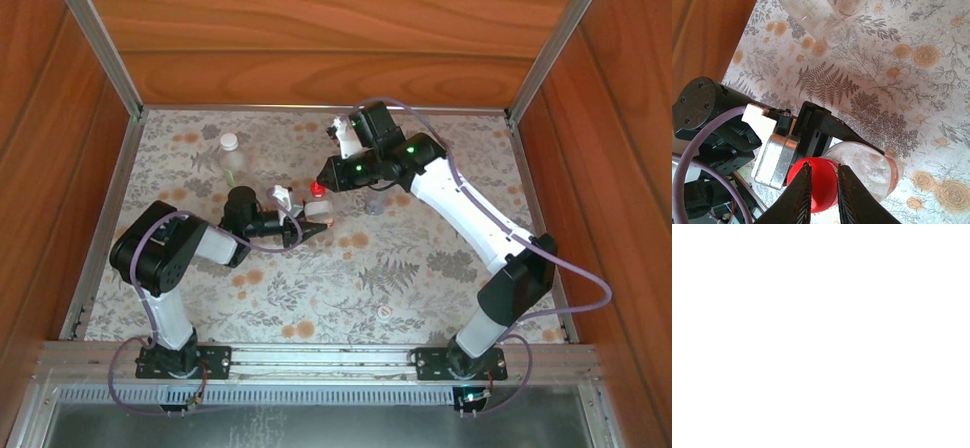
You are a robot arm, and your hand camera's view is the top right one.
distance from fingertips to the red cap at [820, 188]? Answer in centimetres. 0.7cm
